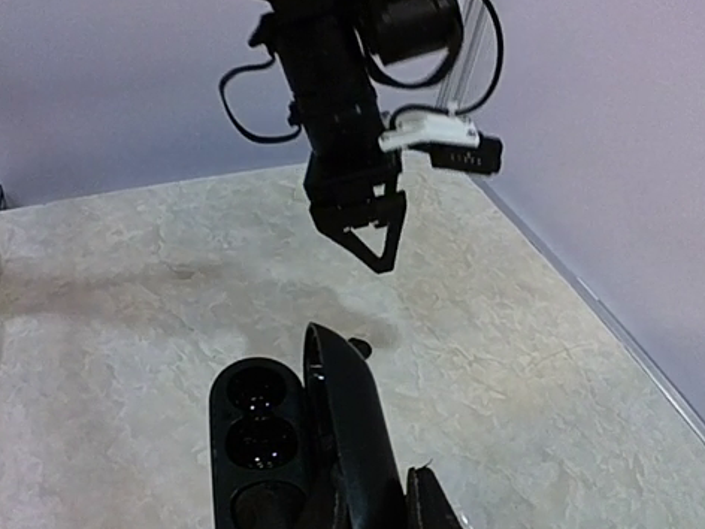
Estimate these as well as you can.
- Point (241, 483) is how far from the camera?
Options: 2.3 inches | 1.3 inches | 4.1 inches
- 4.1 inches
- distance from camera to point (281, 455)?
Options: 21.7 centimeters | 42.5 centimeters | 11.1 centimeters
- 11.1 centimeters
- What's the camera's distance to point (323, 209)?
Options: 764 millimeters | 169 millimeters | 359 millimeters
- 359 millimeters
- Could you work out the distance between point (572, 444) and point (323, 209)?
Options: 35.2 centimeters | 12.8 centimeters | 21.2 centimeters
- 35.2 centimeters
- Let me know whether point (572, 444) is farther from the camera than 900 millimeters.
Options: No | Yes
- No
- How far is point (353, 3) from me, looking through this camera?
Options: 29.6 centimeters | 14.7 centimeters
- 29.6 centimeters
